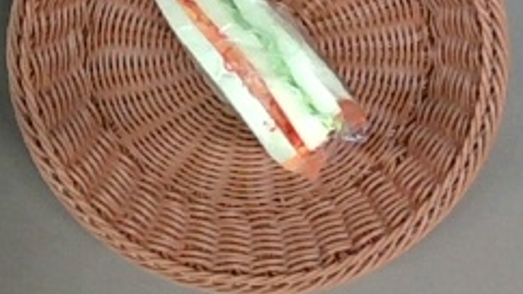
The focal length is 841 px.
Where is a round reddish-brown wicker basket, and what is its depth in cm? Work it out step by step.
Pixel: (81, 165)
Edges: (7, 52), (509, 52)
Apparent span = 509 − 7 = 502 px
Real span ≈ 29.4 cm
Distance = focal length × real span / apparent span = 841 × 29.4 / 502 = 49.3 cm
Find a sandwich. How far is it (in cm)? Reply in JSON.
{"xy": [260, 61], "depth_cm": 44.7}
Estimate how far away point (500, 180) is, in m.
0.557
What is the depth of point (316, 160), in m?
0.429
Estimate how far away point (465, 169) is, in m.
0.503
